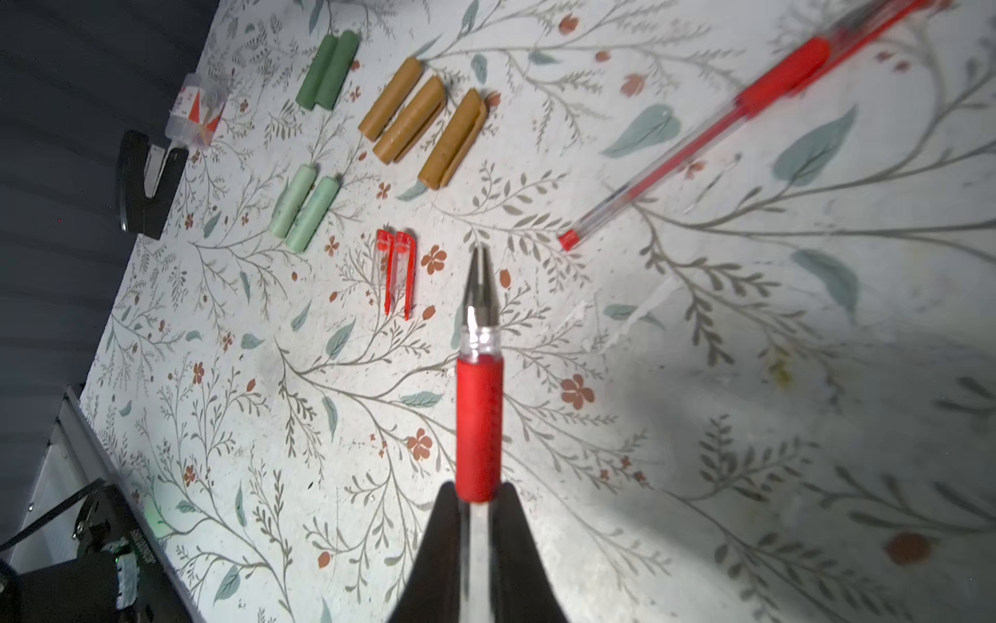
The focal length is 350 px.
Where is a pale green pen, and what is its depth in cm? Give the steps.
Position in the image: (309, 219)
Edge pixels: (291, 249), (334, 178)
Apparent size = √((334 - 291)² + (249 - 178)²) = 83 px
True size ≈ 5.8 cm
Distance from the camera = focal length · true size / apparent size = 350 · 5.8 / 83 = 24.5 cm
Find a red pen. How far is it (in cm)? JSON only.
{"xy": [869, 20], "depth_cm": 12.7}
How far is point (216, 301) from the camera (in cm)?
30.8
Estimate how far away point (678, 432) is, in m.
0.132
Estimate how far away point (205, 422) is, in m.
0.281
